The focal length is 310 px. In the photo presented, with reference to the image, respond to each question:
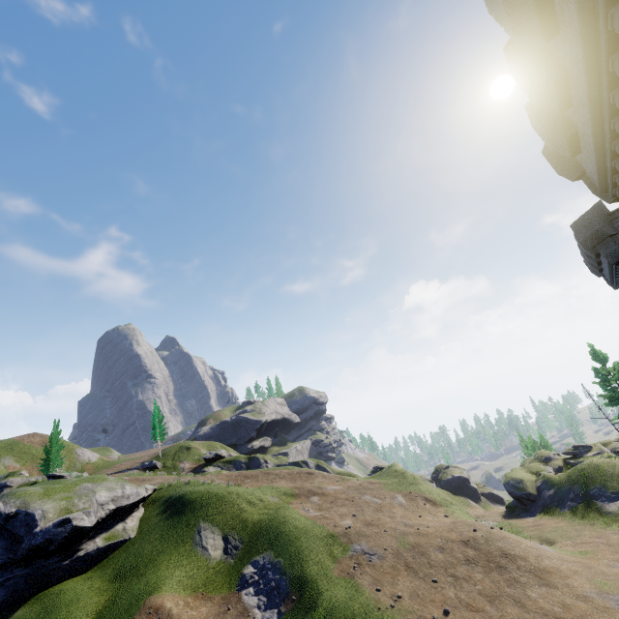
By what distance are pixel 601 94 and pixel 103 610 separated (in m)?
33.9

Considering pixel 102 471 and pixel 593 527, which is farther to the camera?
pixel 102 471

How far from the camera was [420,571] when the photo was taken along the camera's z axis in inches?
695

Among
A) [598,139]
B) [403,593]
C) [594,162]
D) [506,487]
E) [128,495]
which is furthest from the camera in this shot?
[506,487]

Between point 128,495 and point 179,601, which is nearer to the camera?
point 179,601

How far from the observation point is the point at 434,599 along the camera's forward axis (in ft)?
51.2

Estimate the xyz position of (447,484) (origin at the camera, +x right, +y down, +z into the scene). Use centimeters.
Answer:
(2104, 2665, 4725)

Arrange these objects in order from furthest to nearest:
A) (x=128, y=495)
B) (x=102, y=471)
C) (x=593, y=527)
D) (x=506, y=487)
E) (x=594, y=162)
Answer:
1. (x=102, y=471)
2. (x=506, y=487)
3. (x=128, y=495)
4. (x=593, y=527)
5. (x=594, y=162)

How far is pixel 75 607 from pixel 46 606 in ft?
8.38

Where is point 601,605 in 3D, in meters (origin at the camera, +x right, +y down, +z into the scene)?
(12.74, 12.95, 13.52)

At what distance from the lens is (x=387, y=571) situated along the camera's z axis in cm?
1822

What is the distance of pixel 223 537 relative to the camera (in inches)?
999

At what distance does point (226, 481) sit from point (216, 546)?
14.8 m

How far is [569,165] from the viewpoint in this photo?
1093 cm

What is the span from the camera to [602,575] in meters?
15.8

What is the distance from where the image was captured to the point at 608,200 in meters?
10.2

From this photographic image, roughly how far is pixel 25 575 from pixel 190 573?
12370 mm

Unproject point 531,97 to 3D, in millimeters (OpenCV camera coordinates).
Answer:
(5816, -5563, 8109)

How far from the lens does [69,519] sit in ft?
76.6

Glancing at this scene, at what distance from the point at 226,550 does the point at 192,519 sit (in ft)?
14.5

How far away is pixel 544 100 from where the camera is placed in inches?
307

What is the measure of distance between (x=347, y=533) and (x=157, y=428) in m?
46.6

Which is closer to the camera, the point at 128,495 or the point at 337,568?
the point at 337,568
